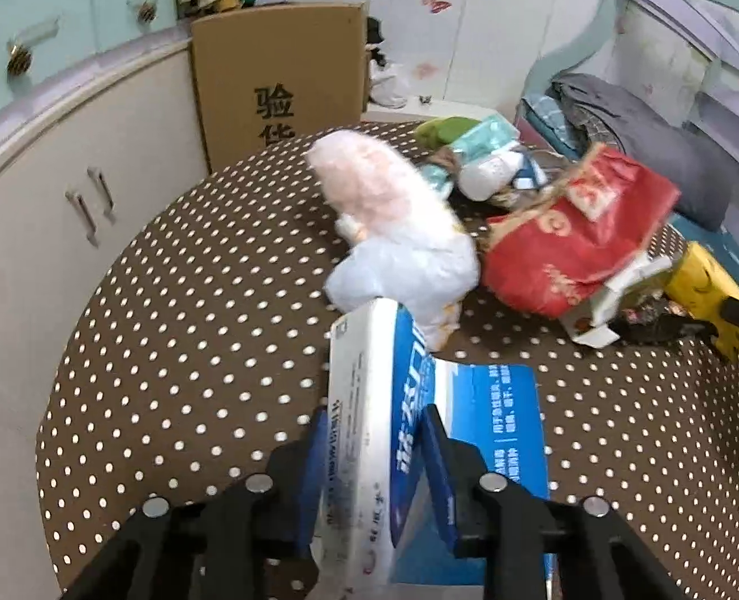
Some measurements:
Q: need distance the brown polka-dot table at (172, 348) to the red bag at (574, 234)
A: About 200 mm
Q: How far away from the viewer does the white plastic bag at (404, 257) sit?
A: About 154 mm
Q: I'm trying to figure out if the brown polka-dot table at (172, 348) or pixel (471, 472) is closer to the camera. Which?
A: Pixel (471, 472)
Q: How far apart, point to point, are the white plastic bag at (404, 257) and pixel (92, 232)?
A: About 606 mm
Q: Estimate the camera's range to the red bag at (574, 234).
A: About 143 mm
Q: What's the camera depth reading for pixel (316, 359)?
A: About 152 mm
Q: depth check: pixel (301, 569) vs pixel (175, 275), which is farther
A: Pixel (175, 275)
